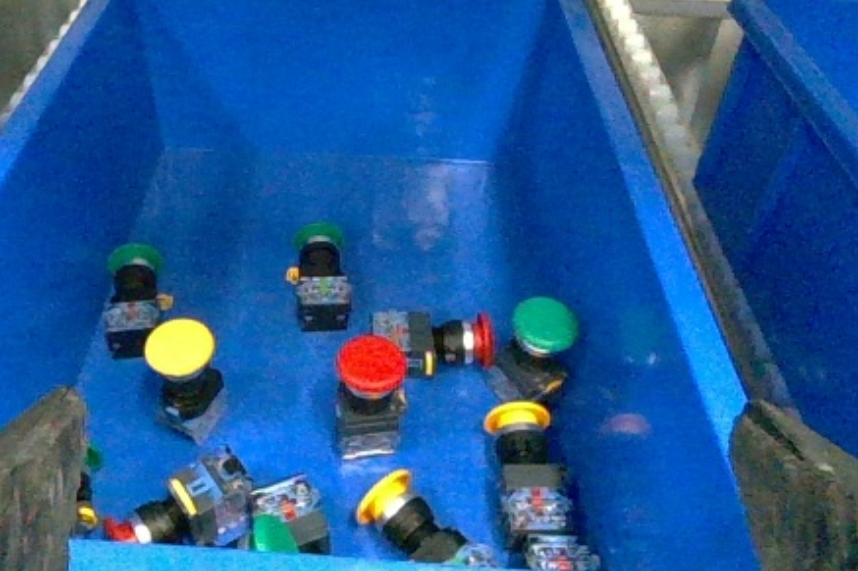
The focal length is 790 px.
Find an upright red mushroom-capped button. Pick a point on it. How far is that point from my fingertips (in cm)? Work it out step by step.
Where the fingertips would meet: pixel (396, 409), depth ≈ 10.2 cm
Upright red mushroom-capped button: pixel (370, 363), depth ≈ 43.8 cm
Forward = object depth - fingertip depth = 43.8 - 10.2 = 33.6 cm
Right of the fingertips ≈ 1.5 cm
Down from the fingertips ≈ 4.5 cm
Total distance = sqrt(forward^2 + right^2 + down^2) = sqrt(33.6^2 + 1.5^2 + 4.5^2) = 33.9 cm
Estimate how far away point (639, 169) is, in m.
0.414
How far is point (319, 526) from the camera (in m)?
0.413
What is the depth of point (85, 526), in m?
0.418
